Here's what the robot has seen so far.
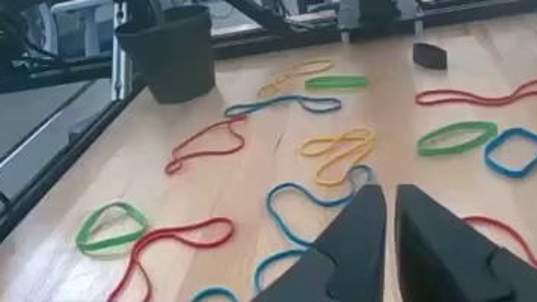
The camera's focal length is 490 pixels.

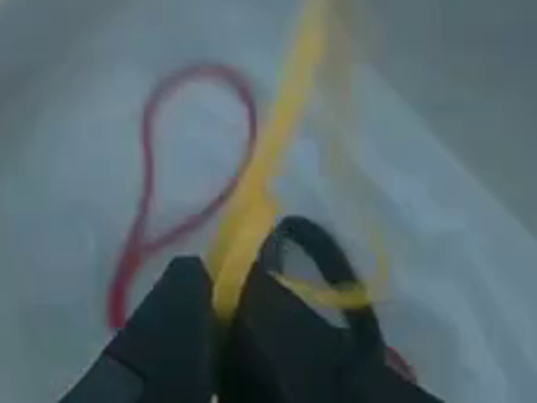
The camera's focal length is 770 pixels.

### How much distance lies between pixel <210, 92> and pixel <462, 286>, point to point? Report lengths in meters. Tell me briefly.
Looks like 0.081 m.

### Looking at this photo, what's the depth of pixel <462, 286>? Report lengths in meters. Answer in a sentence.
It's 0.208 m away.

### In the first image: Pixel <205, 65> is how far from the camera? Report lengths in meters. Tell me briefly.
Roughly 0.648 m.

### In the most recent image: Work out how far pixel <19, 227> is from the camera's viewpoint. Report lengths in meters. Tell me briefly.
0.199 m from the camera.

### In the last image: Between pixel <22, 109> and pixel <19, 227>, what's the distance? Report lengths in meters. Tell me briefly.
0.033 m or so.

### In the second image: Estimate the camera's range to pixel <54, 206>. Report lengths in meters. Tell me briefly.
Around 0.201 m.

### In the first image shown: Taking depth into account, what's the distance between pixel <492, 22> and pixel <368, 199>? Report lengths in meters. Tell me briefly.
Approximately 0.667 m.

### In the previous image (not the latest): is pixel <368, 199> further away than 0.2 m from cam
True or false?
False

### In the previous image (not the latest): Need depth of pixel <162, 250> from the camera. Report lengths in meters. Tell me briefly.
Somewhere near 0.383 m.

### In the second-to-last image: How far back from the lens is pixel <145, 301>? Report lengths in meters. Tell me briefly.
Close to 0.335 m.

